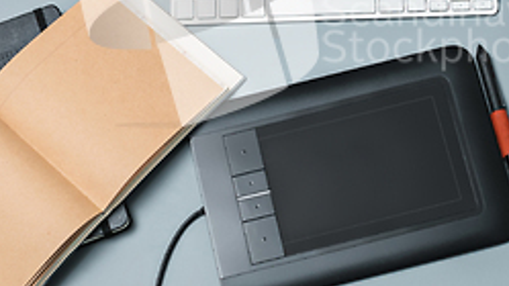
Q1. Report the longest visible dimension of the graphics tablet at [352, 178]. [m]
A1. 0.243

